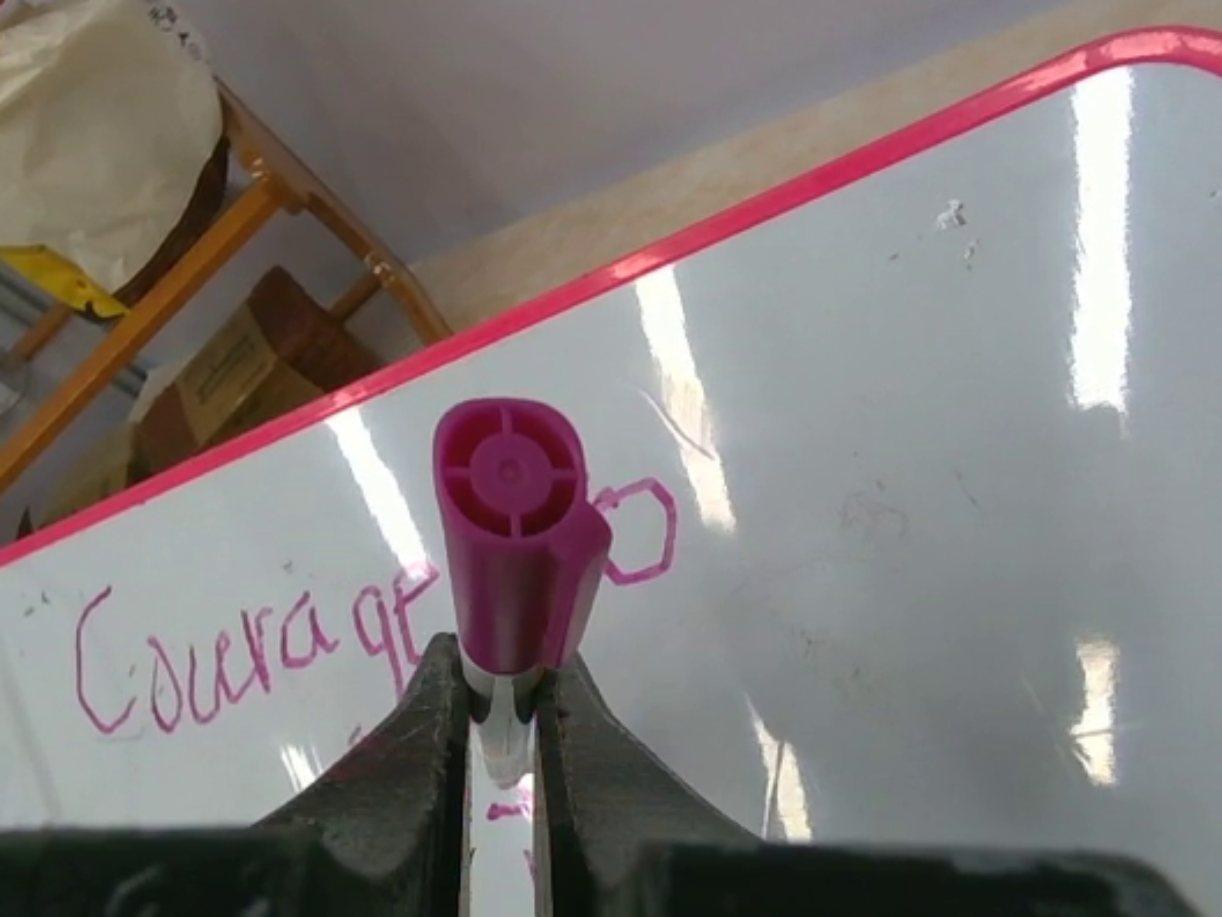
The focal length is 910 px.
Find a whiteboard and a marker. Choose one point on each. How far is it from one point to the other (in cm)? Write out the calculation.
Whiteboard: pixel (924, 420), depth ≈ 17.4 cm
Marker: pixel (528, 540), depth ≈ 6.9 cm
Difference in the image plane ≈ 7.8 cm
Depth difference = 17.4 − 6.9 = 10.5 cm
Total distance = √(difference in the image plane² + depth difference²) = √(7.8² + 10.5²) = 13.1 cm
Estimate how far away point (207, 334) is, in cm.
75.7
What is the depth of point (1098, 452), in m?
0.160
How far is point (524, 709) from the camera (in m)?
0.118
